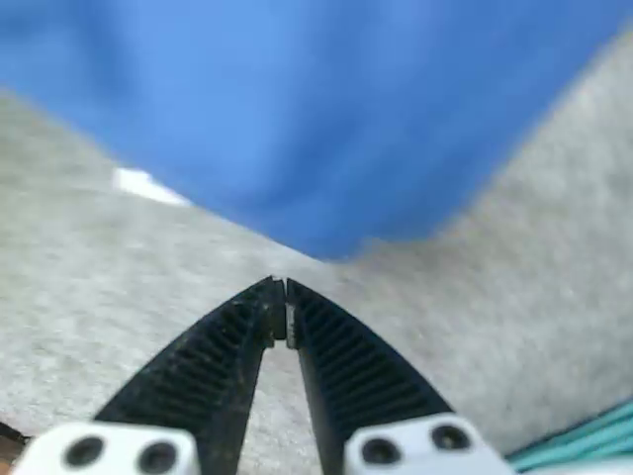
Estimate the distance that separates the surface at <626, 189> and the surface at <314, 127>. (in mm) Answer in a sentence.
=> A string stretched from the surface at <626, 189> to the surface at <314, 127> would measure 82mm.
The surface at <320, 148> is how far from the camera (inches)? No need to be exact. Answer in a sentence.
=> The camera sees the surface at <320, 148> at a depth of 5in.
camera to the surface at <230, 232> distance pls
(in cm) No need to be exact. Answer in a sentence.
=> Relative to the camera, the surface at <230, 232> sits at a depth of 14cm.
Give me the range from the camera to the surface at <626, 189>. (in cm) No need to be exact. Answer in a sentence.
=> The distance between the lens and the surface at <626, 189> is 12cm.
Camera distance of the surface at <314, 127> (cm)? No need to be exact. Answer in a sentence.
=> The surface at <314, 127> lies at roughly 12cm from the camera.
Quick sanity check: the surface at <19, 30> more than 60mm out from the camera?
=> Yes.
